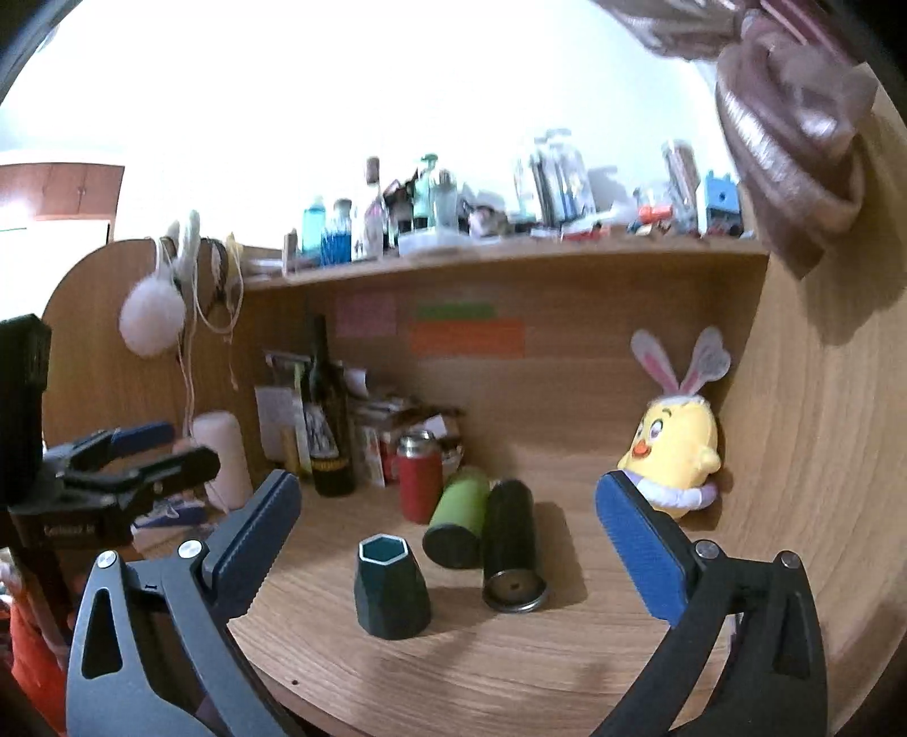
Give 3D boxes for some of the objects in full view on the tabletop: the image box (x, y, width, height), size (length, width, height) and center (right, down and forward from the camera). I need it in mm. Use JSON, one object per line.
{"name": "dark green faceted cup", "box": [354, 534, 77, 106], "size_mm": [63, 59, 92], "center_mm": [-60, 205, 267]}

